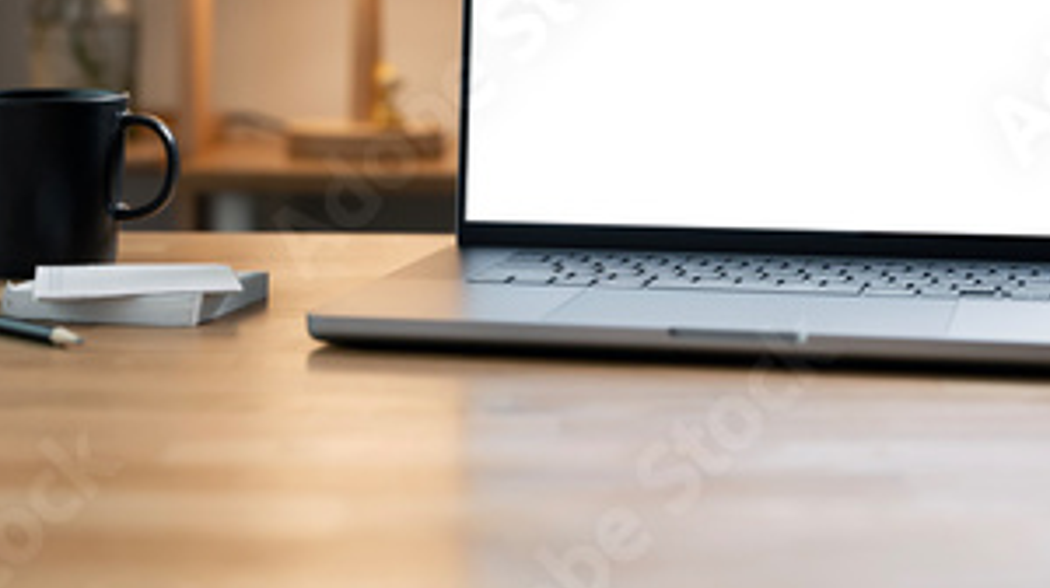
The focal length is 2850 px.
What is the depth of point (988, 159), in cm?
139.5
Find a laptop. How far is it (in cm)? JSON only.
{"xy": [820, 71], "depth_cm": 141.9}
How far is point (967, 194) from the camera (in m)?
1.40
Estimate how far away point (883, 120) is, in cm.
141.2
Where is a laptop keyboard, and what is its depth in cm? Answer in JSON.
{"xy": [796, 278], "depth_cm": 133.6}
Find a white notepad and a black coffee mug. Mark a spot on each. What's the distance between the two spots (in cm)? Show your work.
White notepad: at (134, 295), depth ~ 131.2 cm
Black coffee mug: at (43, 176), depth ~ 140.2 cm
Gap across the image ~ 7.6 cm
Depth gap = 140.2 - 131.2 = 9.0 cm
Distance = sqrt(gap across the image**2 + depth gap**2) = sqrt(7.6**2 + 9.0**2) = 11.8 cm
